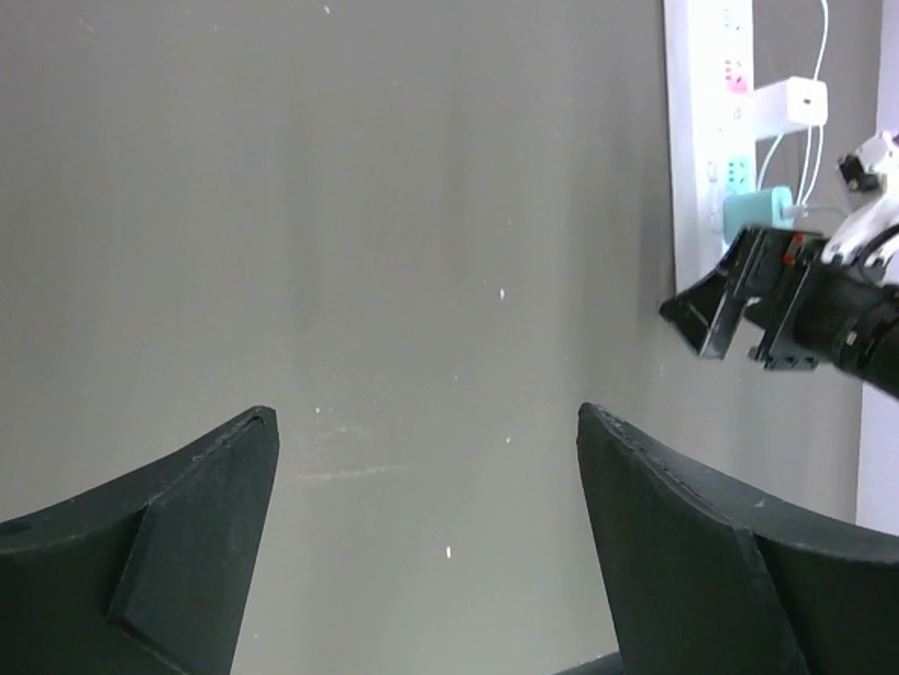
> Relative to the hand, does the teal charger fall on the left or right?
Right
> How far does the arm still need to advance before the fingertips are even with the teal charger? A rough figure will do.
313 mm
